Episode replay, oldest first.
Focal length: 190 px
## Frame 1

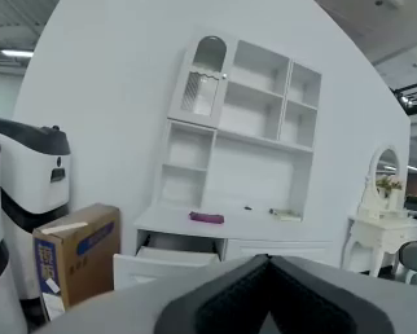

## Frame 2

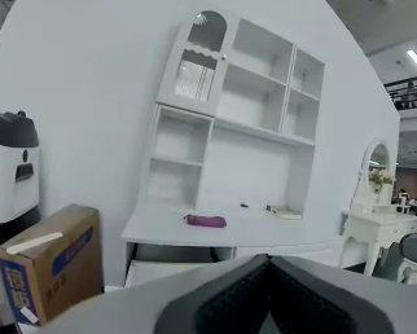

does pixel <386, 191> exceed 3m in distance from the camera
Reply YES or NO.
NO
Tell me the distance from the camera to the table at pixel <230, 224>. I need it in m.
0.88
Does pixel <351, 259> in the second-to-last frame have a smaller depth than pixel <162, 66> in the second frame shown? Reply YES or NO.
NO
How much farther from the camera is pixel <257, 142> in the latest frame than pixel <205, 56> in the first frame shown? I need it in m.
0.17
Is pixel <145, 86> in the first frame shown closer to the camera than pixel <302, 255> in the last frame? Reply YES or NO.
NO
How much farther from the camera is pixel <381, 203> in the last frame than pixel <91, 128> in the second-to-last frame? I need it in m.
0.23
